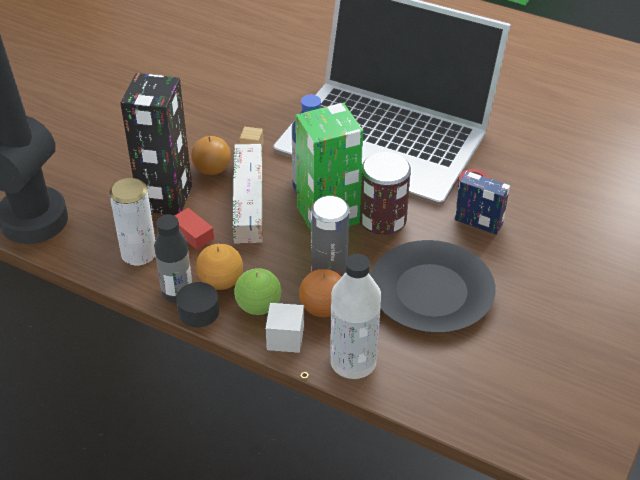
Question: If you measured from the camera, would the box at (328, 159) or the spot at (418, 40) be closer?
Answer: the box at (328, 159)

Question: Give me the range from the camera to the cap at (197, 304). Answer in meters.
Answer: 1.40 m

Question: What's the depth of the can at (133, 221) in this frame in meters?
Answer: 1.43 m

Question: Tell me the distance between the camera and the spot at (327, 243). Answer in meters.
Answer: 1.40 m

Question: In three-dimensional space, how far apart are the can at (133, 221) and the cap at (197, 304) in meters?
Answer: 0.15 m

